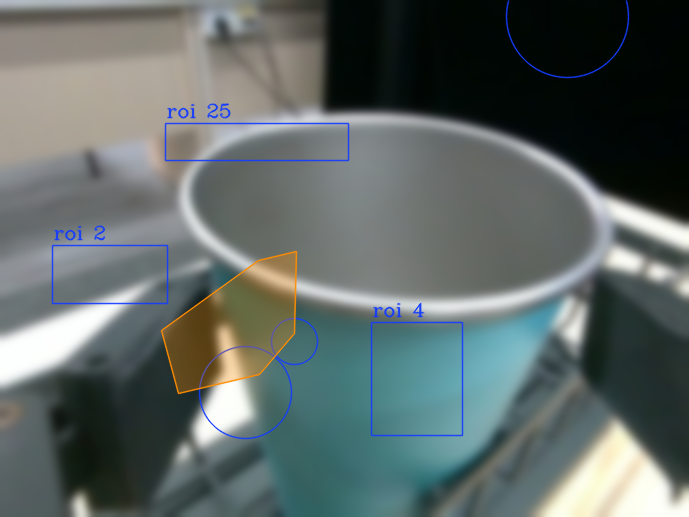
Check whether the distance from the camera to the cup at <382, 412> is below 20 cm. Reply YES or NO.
YES
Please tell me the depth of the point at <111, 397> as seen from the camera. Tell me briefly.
Close to 6.5 cm.
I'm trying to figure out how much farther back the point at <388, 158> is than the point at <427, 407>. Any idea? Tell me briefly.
Approximately 5.7 cm.
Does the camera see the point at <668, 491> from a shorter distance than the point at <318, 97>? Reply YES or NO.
YES
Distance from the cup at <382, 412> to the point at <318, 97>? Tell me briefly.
Around 174.4 cm.
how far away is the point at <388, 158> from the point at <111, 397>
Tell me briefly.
Best guess: 10.3 cm.
